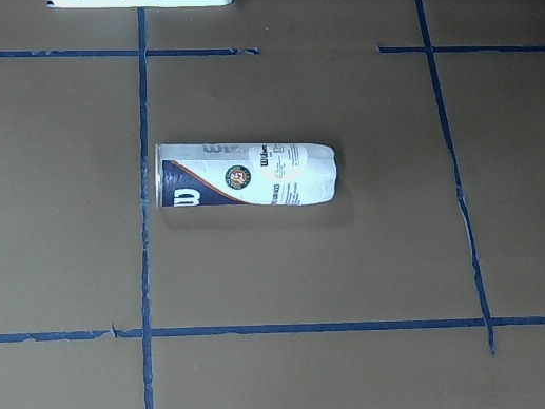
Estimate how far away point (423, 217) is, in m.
0.911
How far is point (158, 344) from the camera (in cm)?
82.4
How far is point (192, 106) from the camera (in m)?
0.962
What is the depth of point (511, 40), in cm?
102.9
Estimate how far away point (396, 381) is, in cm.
82.3
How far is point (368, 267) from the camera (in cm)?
88.1
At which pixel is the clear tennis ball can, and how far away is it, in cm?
(187, 175), 84.2 cm
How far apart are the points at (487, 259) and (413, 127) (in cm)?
20.2
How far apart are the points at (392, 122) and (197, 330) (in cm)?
39.2
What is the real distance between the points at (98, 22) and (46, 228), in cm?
32.1
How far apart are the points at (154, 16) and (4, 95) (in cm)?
23.9
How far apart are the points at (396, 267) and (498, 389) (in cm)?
17.8
